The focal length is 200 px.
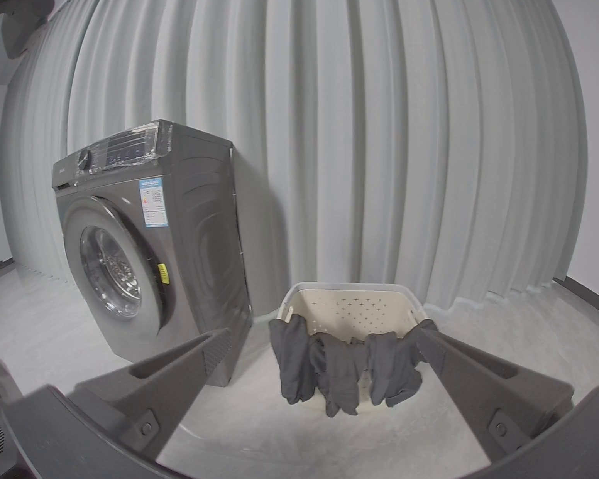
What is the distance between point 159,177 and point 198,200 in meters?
0.147

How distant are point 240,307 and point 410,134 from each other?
1035 mm

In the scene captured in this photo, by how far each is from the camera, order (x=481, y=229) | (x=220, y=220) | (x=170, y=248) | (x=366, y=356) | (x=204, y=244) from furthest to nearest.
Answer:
(x=481, y=229) > (x=220, y=220) > (x=204, y=244) > (x=170, y=248) > (x=366, y=356)

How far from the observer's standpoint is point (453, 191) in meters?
0.742

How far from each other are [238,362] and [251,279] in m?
0.363

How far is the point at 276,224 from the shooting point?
0.888m

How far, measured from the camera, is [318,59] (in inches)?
25.74

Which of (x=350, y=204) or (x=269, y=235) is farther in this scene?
(x=269, y=235)

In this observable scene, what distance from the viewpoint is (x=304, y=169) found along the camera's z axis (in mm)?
774

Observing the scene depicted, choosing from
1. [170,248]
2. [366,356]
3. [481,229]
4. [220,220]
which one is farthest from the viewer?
[481,229]

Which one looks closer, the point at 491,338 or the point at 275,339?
the point at 275,339

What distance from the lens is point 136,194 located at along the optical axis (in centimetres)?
39.7

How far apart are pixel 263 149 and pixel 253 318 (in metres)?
0.796

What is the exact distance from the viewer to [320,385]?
421mm

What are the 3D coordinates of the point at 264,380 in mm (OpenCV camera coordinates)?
(-136, 521, 653)

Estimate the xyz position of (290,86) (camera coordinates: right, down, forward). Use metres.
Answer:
(-0.047, -0.570, 0.633)

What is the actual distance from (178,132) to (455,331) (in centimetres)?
129.6

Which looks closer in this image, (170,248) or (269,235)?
(170,248)

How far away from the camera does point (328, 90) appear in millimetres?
673

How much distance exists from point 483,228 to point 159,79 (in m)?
1.766

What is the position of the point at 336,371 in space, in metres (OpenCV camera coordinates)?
(0.072, 0.276, 0.371)

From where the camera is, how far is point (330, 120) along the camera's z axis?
712 millimetres

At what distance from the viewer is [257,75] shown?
67.1 cm
